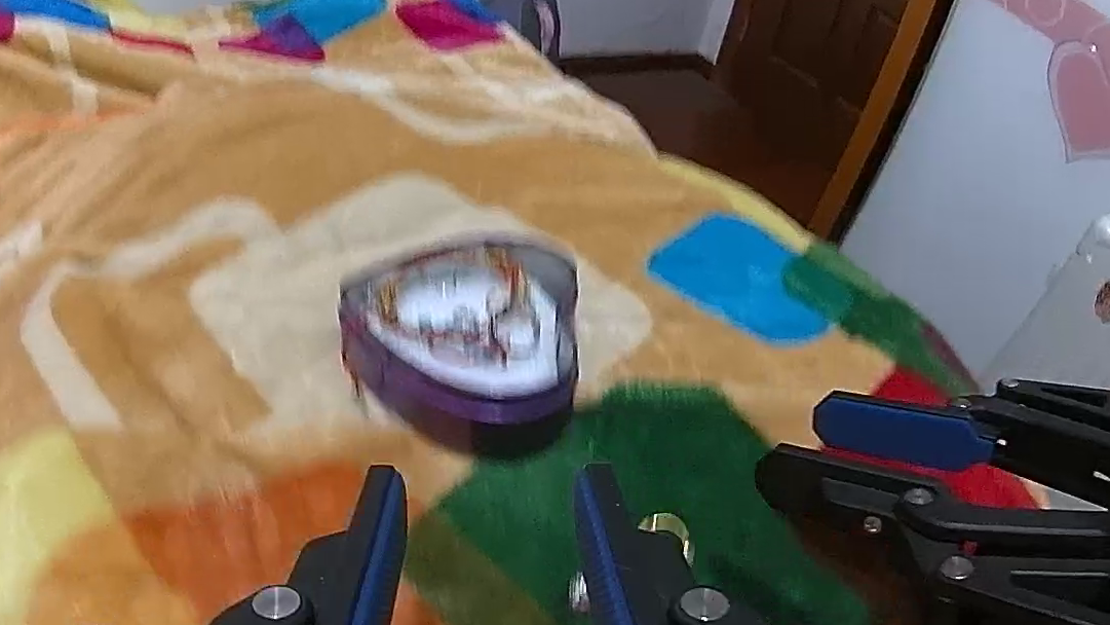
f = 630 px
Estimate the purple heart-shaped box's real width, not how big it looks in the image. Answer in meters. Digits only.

0.090

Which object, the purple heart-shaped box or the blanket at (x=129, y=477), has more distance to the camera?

purple heart-shaped box

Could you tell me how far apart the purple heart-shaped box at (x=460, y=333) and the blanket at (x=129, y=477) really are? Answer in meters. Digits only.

0.136

